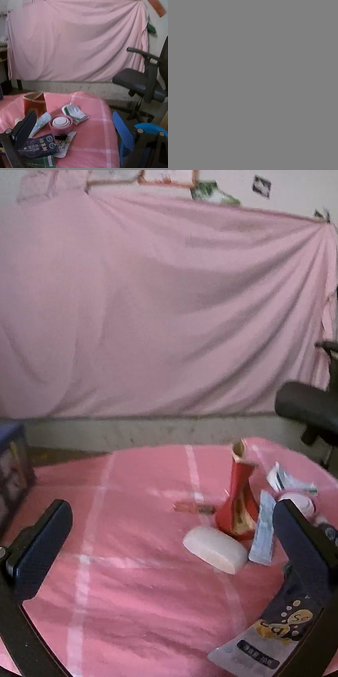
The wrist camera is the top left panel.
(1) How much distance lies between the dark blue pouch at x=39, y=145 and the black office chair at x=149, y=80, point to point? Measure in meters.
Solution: 0.530 m.
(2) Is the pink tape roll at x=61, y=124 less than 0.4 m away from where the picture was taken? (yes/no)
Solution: Yes.
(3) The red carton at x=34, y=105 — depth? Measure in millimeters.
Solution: 194 mm.
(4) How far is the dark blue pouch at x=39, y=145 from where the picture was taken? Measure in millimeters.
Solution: 119 mm.
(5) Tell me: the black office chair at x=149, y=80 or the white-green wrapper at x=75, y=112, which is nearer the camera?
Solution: The white-green wrapper.
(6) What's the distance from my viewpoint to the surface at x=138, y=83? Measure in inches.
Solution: 19.8 in.
